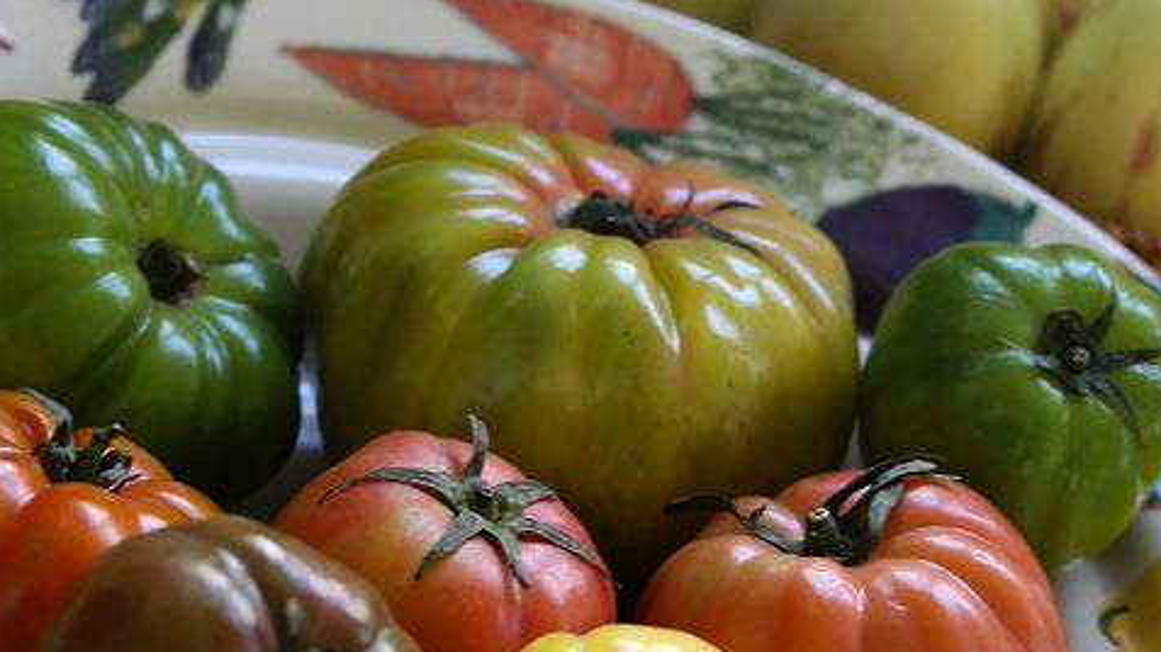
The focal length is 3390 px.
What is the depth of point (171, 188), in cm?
63.8
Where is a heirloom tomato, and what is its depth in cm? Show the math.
Position in the image: (582, 322)
Endpoints: (307, 254), (850, 388)
Size in pixels = √((850 - 307)² + (388 - 254)²) = 559 px
True size ≈ 10.3 cm
Distance from the camera = focal length · true size / size in pixels = 3390 · 10.3 / 559 = 62.5 cm
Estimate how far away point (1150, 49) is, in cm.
76.9
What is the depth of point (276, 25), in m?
0.713
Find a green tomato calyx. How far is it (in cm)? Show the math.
Position in the image: (833, 514)
Endpoints: (672, 514), (957, 478)
Size in pixels = √((957 - 672)² + (514 - 478)²) = 287 px
True size ≈ 5.1 cm
Distance from the camera = focal length · true size / size in pixels = 3390 · 5.1 / 287 = 60.2 cm
